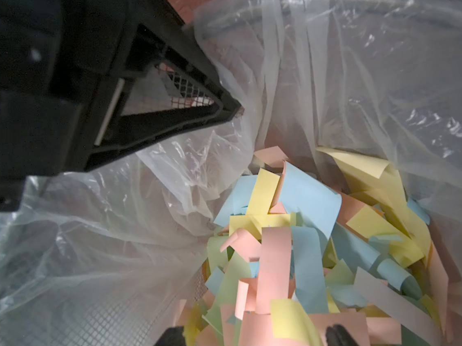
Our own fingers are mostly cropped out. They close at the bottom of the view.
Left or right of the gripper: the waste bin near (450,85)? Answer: right
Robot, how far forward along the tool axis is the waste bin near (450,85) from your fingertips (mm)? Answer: ~44 mm
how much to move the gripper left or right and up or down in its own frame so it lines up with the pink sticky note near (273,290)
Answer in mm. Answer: right 9 mm / down 38 mm
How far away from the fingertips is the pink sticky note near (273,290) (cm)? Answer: ~7.2 cm
